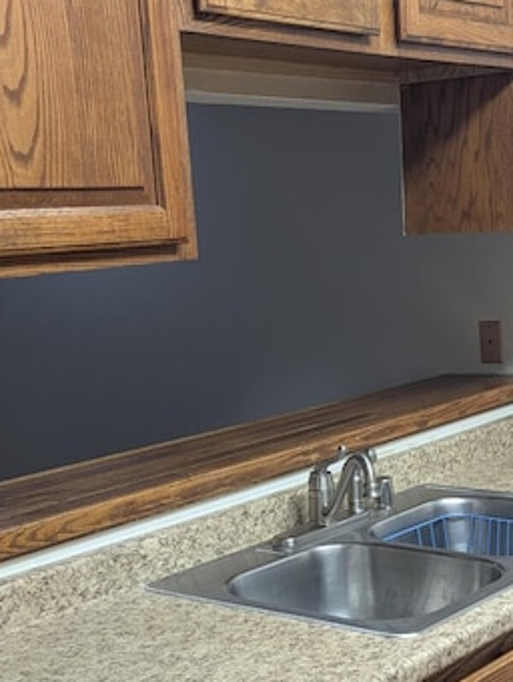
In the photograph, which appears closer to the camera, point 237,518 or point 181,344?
point 237,518

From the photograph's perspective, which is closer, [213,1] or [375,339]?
[213,1]

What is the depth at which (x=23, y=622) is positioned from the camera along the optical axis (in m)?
1.66

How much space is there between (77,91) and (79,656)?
732mm

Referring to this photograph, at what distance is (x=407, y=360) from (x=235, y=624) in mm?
1571

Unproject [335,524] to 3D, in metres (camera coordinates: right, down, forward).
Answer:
(0.15, 0.34, 2.06)

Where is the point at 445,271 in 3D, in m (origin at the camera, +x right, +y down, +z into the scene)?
(0.50, -0.18, 2.98)

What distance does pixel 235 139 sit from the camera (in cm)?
348

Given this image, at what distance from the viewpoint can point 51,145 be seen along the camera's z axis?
1.44m

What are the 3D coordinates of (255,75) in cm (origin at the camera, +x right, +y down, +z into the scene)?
(0, -51, 226)

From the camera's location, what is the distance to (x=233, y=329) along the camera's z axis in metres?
3.64

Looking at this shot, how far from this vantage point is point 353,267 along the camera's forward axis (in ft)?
10.4

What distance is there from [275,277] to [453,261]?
2.24 feet

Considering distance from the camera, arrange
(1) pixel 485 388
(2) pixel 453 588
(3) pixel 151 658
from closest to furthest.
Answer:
(3) pixel 151 658 < (2) pixel 453 588 < (1) pixel 485 388

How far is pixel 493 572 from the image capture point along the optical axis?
178 cm

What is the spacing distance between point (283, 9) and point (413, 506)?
38.5 inches

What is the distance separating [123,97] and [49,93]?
0.11m

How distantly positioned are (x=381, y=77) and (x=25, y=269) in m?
1.20

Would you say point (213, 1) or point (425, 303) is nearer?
point (213, 1)

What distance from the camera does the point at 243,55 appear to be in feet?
6.47

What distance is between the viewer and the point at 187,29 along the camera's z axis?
1608mm

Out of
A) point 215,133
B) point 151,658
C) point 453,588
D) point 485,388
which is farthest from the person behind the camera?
point 215,133

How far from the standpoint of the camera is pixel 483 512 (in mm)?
2200
